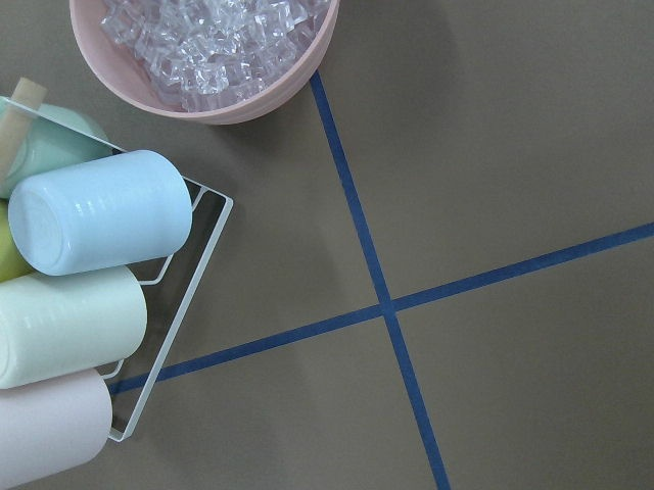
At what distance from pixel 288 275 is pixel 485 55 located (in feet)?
0.785

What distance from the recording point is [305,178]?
399mm

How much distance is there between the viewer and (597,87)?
1.204 ft

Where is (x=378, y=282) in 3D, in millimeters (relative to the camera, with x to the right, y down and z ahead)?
(41, 28, 383)

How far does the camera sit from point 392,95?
0.392 meters

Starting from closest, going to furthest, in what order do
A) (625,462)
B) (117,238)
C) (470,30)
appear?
1. (117,238)
2. (625,462)
3. (470,30)

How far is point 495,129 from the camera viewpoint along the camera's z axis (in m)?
0.377

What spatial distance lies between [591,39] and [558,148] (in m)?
0.091

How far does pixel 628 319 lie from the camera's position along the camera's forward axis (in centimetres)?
35.2

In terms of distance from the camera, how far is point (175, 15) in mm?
357

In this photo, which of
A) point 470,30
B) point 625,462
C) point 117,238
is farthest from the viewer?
point 470,30

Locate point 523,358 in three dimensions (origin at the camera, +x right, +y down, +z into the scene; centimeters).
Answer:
(14.9, 8.5, 36.2)

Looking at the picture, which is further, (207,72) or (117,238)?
(207,72)

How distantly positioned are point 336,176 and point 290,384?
17.6 cm

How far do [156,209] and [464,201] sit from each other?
0.230 metres

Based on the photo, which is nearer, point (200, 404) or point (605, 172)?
point (605, 172)

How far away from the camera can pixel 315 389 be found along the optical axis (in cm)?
38.6

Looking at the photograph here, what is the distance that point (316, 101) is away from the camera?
40.2cm

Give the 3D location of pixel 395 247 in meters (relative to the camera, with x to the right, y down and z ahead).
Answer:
(0.055, 0.000, 0.383)

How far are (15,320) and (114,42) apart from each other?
0.716ft

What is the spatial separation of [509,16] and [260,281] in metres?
0.296

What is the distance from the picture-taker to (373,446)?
1.230 feet
